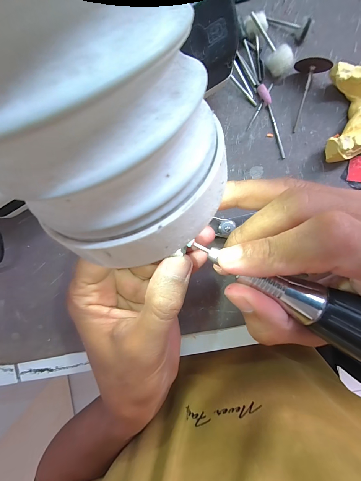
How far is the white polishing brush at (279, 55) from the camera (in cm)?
17.1
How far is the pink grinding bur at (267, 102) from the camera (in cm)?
17.9
